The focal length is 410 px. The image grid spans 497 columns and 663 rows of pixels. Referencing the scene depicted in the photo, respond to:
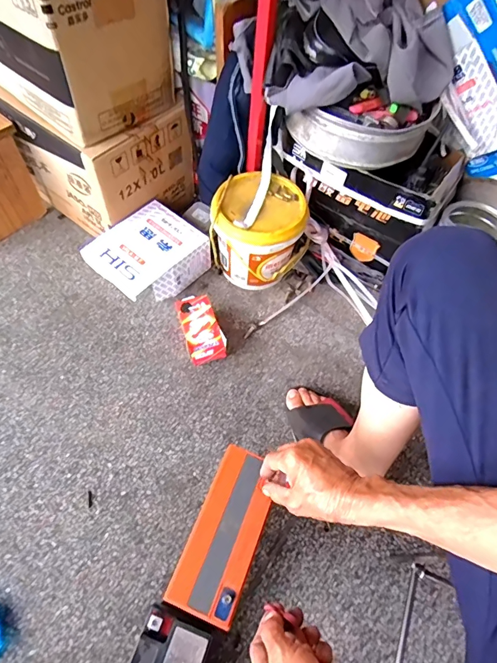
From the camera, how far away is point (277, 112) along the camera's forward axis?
0.71 m

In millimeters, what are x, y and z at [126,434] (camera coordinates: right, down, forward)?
(-204, 171, 690)

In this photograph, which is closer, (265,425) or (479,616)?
(479,616)

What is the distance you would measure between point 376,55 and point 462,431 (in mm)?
564

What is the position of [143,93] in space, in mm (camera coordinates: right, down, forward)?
(-177, -402, 700)

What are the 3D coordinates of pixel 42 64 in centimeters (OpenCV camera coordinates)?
(-30.0, -38.9, 60.1)

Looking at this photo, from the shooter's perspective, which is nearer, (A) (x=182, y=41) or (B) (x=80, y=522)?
(B) (x=80, y=522)

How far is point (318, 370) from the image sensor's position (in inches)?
30.52

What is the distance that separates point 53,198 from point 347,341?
69.7 cm

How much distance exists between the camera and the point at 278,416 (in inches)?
28.38

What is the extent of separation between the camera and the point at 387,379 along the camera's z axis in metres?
0.44

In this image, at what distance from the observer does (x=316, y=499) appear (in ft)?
1.37

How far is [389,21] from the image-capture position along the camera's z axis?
2.075 feet

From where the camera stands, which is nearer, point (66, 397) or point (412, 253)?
point (412, 253)

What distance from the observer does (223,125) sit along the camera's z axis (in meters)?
0.74

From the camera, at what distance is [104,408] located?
71.1 centimetres

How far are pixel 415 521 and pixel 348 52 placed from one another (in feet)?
2.08

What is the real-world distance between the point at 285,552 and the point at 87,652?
0.29 meters

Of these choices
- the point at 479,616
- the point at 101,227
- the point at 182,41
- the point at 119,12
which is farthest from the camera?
the point at 101,227

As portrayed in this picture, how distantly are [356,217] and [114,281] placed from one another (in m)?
0.47

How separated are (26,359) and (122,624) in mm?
457

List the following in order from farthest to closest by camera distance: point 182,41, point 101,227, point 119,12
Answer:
1. point 101,227
2. point 182,41
3. point 119,12

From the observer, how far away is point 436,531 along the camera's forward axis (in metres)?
0.35
